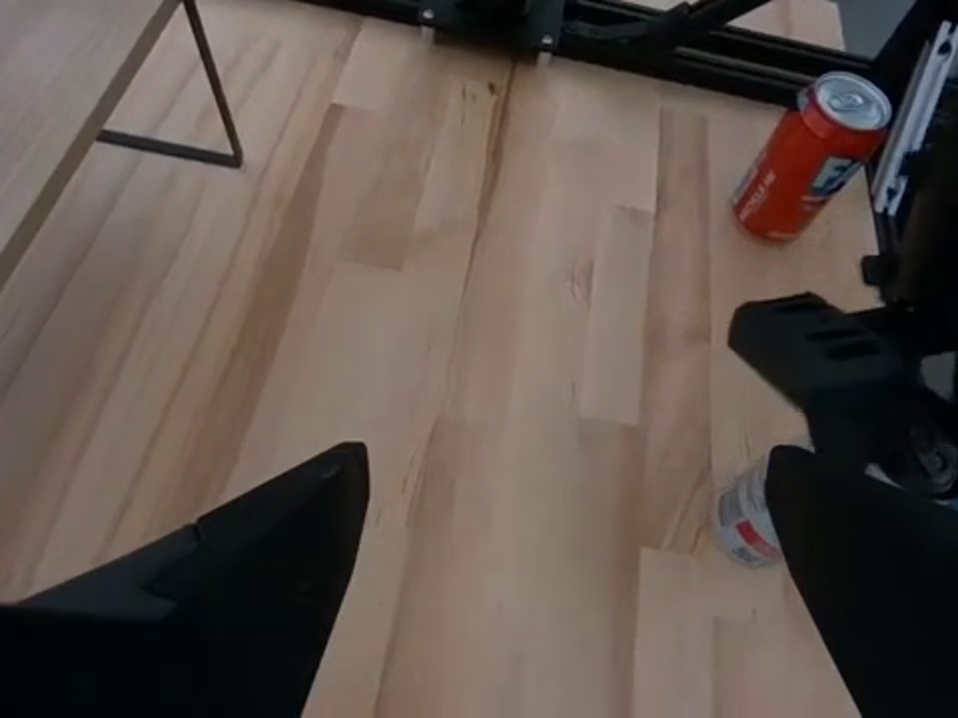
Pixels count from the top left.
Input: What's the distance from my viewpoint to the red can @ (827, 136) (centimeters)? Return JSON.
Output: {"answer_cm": 43.3}
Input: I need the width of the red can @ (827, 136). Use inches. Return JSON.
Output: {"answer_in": 2.4}
